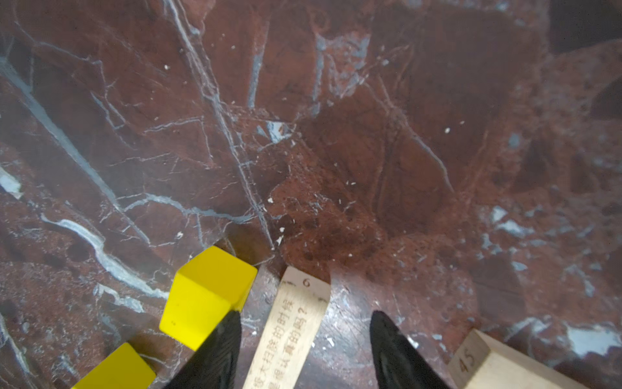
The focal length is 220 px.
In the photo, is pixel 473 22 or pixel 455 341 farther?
pixel 455 341

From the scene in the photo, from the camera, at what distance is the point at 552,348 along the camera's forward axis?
0.104m

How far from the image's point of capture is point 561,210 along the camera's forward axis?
96mm

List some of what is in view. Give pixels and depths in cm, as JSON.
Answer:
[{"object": "tan plank", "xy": [289, 333], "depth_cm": 11.0}, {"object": "yellow cube", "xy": [204, 295], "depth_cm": 9.5}]

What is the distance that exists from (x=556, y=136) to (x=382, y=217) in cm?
7.7

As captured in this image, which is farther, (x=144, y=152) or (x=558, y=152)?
(x=144, y=152)

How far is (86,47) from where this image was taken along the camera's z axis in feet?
0.388

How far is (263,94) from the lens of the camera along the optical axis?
0.354ft

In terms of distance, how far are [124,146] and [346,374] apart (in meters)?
0.174

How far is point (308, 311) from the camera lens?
0.106 metres

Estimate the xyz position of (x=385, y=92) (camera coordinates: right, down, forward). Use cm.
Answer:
(3.8, -4.4, 9.9)

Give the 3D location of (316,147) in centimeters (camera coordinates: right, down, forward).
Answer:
(0.7, -2.2, 10.8)

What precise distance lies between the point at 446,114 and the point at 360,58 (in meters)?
0.045

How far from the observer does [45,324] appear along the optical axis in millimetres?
155

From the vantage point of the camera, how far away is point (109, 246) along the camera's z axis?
5.35 inches

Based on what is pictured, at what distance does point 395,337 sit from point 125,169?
155mm

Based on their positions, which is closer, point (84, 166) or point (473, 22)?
point (473, 22)

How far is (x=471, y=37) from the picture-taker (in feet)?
0.299
